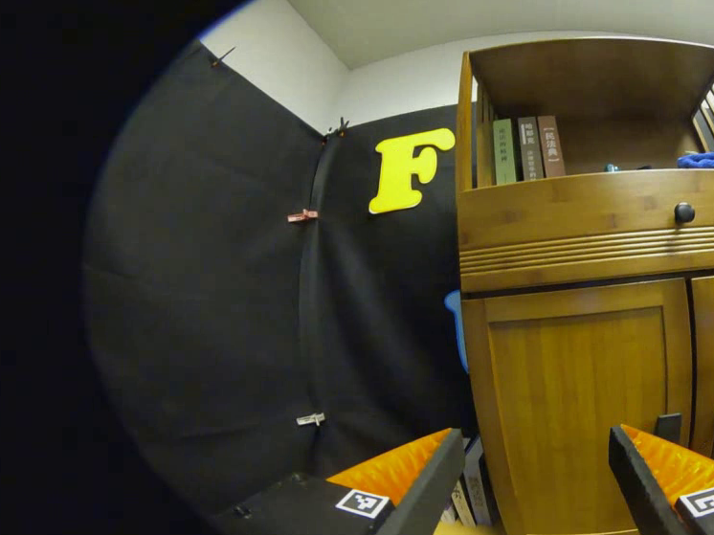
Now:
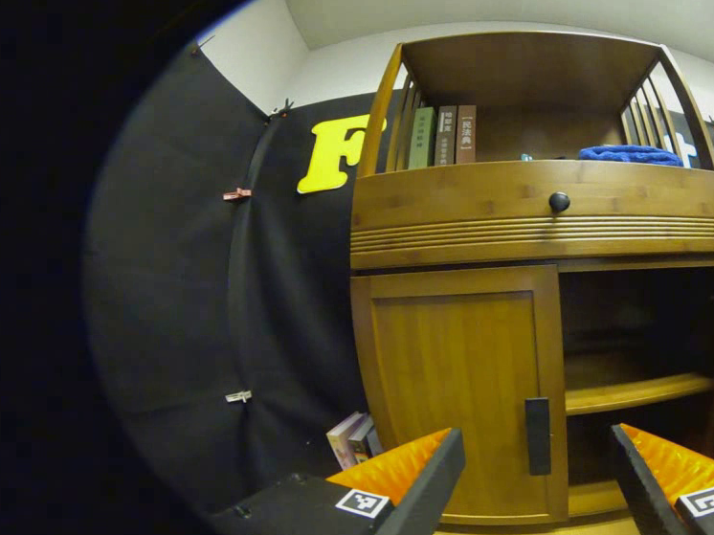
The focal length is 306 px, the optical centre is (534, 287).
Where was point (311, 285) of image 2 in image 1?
[393, 306]
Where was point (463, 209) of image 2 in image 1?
[584, 223]
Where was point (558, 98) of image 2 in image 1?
[631, 105]
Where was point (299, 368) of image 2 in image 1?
[379, 390]
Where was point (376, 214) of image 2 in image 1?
[487, 232]
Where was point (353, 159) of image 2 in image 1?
[426, 176]
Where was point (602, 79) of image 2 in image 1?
[673, 84]
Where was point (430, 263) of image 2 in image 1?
[553, 282]
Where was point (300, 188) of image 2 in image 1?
[371, 208]
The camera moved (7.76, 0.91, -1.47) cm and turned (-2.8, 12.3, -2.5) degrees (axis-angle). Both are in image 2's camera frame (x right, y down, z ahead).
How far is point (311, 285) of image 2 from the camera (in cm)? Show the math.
Same point in image 1: (393, 306)
Lens distortion: too large to triangulate
Depth by eye ≈ 71.5 cm
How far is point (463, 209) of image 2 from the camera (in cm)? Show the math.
Same point in image 1: (584, 223)
Lens distortion: too large to triangulate
Depth by eye ≈ 37.0 cm
